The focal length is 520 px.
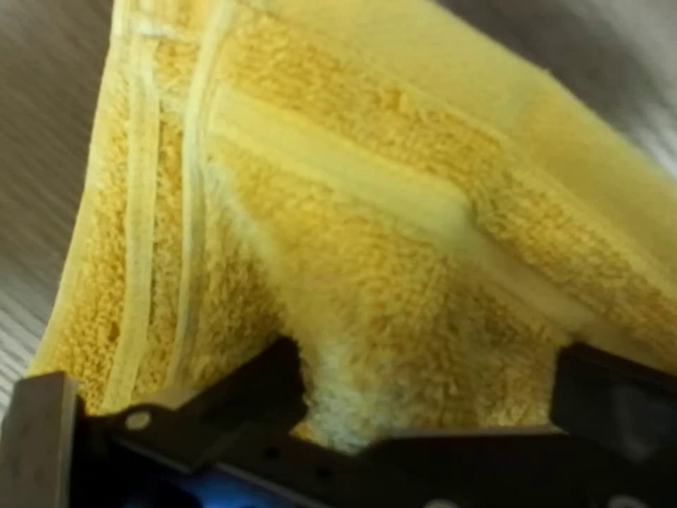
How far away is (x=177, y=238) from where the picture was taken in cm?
13.2

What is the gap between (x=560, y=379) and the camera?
4.99 inches

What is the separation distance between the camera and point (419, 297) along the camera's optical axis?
0.126 m

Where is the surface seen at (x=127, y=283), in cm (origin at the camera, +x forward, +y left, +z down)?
(13.5, 5.5, 0.8)

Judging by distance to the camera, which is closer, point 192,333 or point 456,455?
point 456,455

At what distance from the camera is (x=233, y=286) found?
0.134 metres

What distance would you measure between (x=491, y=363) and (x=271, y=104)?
0.281 feet

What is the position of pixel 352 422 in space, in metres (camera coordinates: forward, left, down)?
(0.133, -0.004, 0.043)

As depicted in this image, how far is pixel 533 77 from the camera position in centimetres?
12.3

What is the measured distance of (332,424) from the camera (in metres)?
0.134

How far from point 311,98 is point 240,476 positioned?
0.292ft

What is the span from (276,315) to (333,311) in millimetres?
16

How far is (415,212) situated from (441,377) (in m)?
0.042

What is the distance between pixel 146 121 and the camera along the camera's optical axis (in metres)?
0.131

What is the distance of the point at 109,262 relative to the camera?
13.5 cm

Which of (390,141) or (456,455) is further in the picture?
(390,141)

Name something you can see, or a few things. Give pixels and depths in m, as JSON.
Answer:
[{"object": "yellow cloth", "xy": [381, 268], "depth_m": 0.125}]
